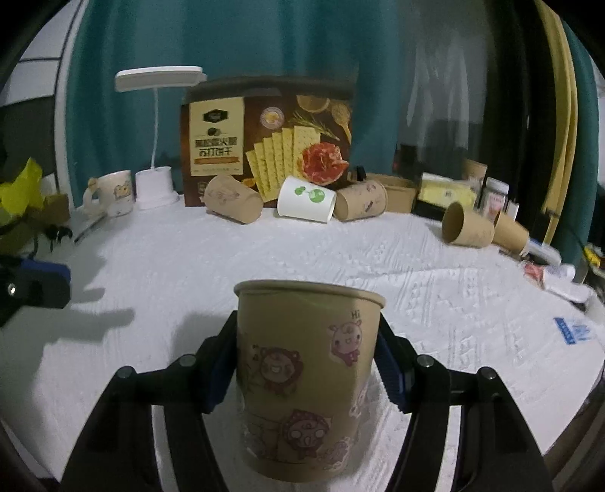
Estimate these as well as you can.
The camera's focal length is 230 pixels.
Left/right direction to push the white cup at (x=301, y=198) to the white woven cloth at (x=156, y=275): left.
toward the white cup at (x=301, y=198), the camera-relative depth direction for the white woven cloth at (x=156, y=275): farther
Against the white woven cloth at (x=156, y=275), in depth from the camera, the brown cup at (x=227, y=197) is farther.
